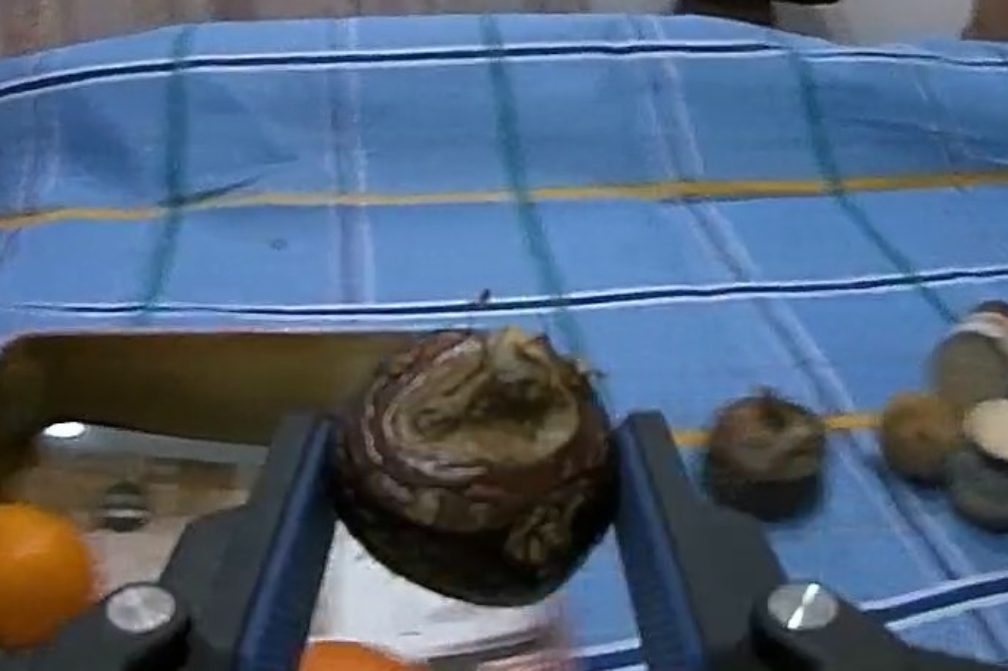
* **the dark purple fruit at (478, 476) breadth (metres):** 0.035
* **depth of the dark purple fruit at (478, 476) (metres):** 0.104
